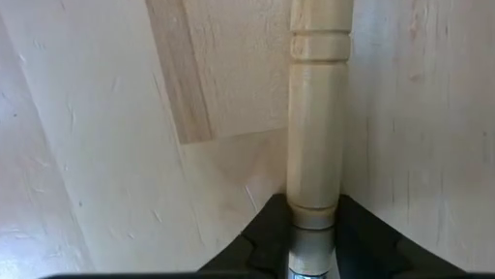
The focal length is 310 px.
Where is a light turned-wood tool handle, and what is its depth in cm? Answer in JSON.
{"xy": [316, 103], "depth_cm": 8.3}
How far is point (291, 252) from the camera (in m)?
0.093
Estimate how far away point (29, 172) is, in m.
0.091
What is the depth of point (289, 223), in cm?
8.5
